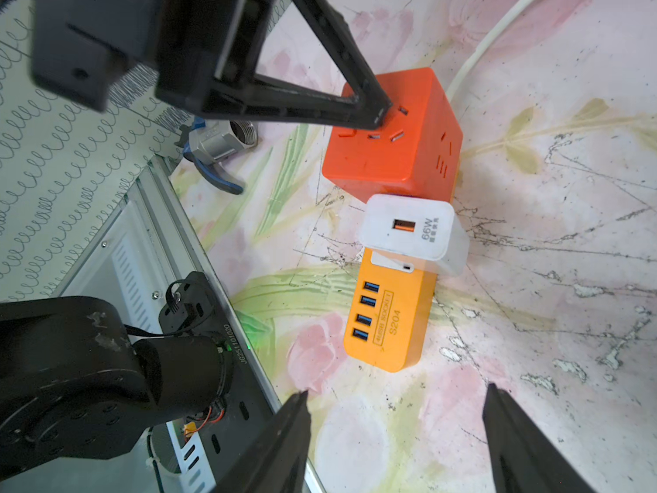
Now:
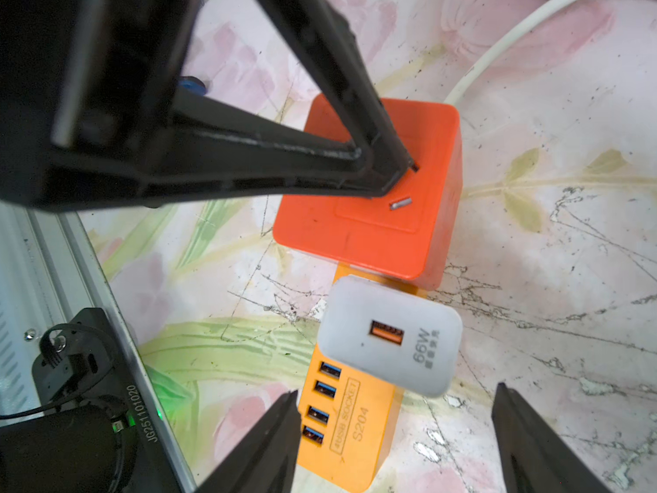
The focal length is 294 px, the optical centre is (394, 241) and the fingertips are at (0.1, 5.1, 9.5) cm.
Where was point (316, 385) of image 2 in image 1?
[361, 299]
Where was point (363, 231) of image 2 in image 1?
[375, 158]
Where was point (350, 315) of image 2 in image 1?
[379, 218]
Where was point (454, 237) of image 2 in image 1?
[464, 185]
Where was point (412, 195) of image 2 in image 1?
[404, 130]
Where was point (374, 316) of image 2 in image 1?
[395, 216]
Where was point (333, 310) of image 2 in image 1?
[368, 218]
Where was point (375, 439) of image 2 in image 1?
[406, 332]
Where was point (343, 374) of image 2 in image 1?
[381, 289]
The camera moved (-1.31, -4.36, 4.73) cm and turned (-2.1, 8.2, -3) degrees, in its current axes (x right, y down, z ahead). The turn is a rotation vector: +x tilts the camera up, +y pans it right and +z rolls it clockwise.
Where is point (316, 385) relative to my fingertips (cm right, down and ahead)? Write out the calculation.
Same point in image 1: (361, 299)
Lens distortion: small
Corrected for the turn = (361, 299) rotated by (2.1, -8.2, 3) degrees = (315, 286)
Parallax in y = 286 - 385 = -99 px
Pixels from centre = 286 - 241 = 45 px
Depth = (focal length * move down - pixels from centre * move ahead) / parallax = (294 * (-4.36) - 45 * 4.73) / (-99) = (-1281.84 - 212.85) / (-99) = -1494.69 / (-99) = 15.1 cm
Right of the camera ~ -4.0 cm
Down from the camera ~ 6.9 cm
Offset = (right, down, depth) - fingertips = (-4.0, 6.9, 15.1) - (0.1, 5.1, 9.5) = (-4.1, 1.8, 5.6) cm
Would the fingertips close on that exact spot? no
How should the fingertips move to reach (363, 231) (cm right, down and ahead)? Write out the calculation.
Same point in image 1: (375, 158)
Lens distortion: small, but non-square pixels can throw off triangulation
Depth ~ 12.5 cm
Right of the camera = (x - centre x) * depth / focal length = (363 - 394) * 12.5 / 294 = -1.3 cm
Down from the camera = (y - centre y) * depth / focal length = (231 - 241) * 12.5 / 294 = -0.4 cm
Offset = (right, down, depth) - fingertips = (-1.3, -0.4, 12.5) - (0.1, 5.1, 9.5) = (-1.4, -5.5, 3.0) cm
Would the fingertips close on that exact spot? no
